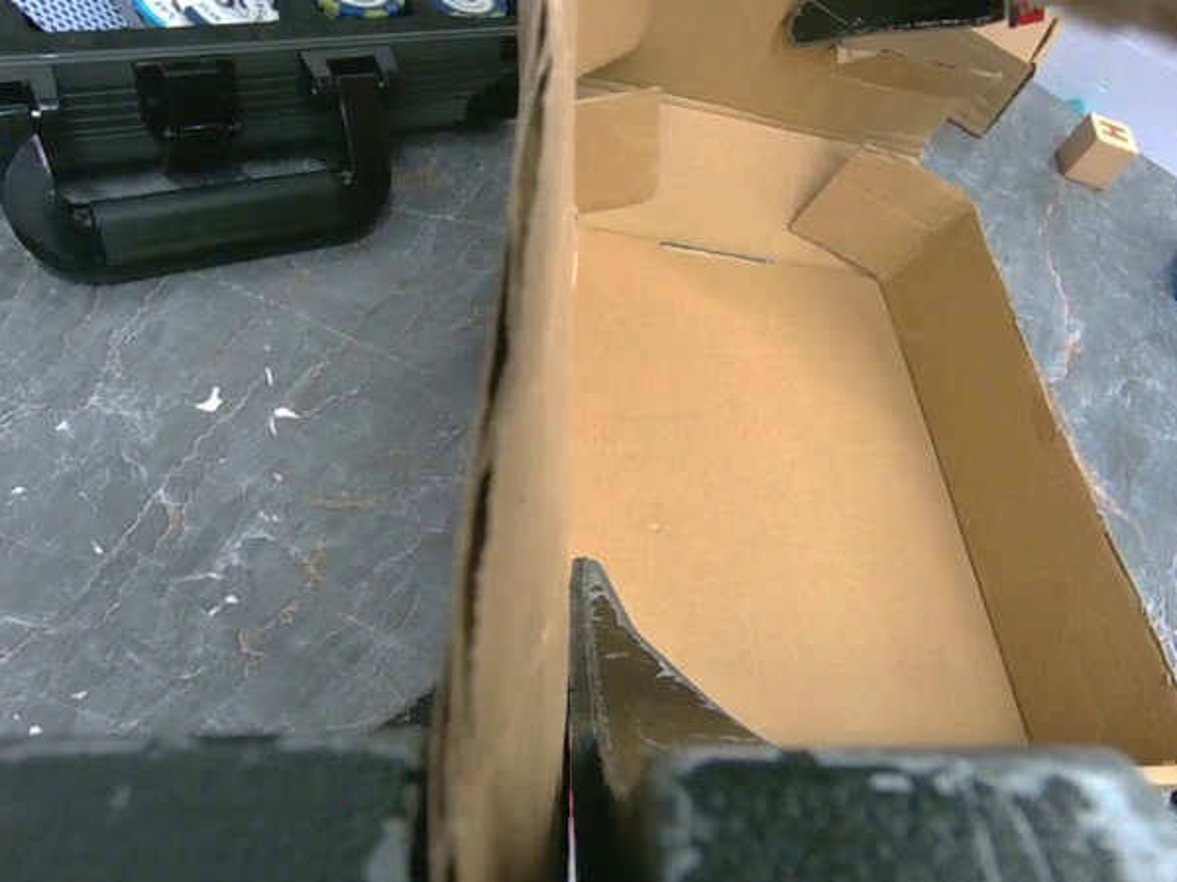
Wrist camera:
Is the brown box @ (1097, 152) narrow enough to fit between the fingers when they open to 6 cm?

yes

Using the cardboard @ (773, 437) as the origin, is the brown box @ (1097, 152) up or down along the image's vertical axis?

up

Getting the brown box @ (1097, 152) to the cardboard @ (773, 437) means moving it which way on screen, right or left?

left

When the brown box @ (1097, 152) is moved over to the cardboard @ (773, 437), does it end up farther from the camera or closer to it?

closer

